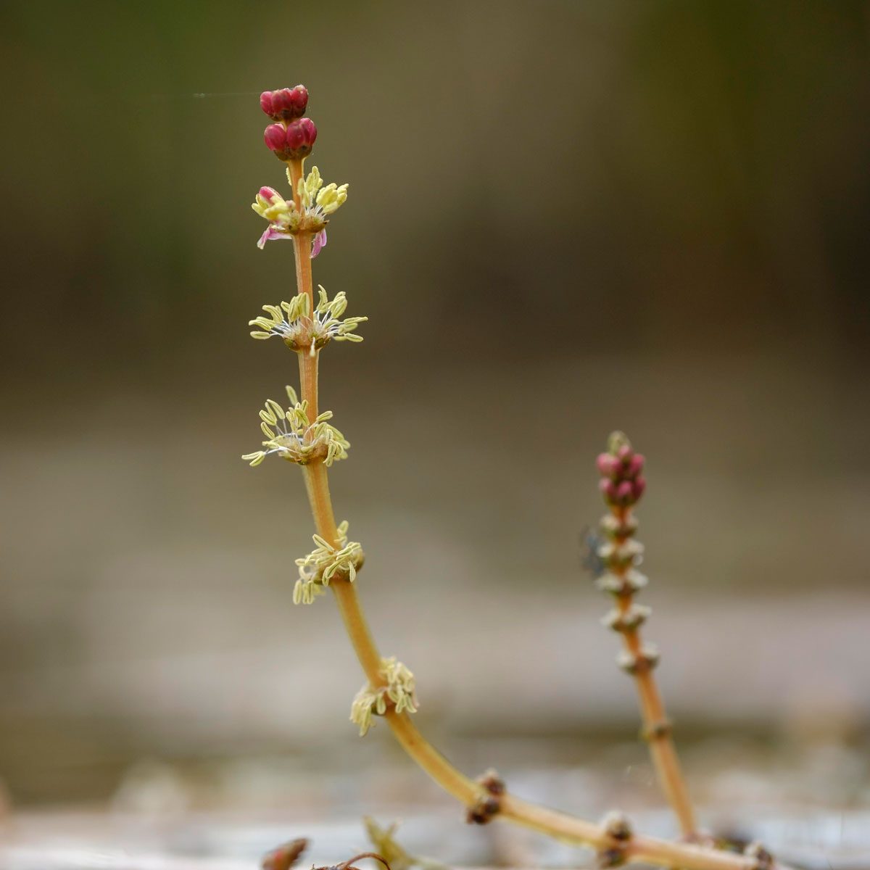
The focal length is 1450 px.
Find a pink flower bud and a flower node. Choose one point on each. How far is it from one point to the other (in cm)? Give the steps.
Pink flower bud: at (291, 138), depth: about 12.1 cm
Flower node: at (306, 325), depth: about 12.4 cm
Offset across the image: about 1.5 cm
Depth offset = 12.4 - 12.1 = 0.3 cm
Distance = sqrt(offset across the image^2 + depth offset^2) = sqrt(1.5^2 + 0.3^2) = 1.5 cm
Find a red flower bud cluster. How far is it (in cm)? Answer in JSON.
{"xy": [288, 122], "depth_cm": 12.1}
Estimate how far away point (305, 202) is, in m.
0.122
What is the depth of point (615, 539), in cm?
13.8
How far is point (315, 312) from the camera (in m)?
0.125
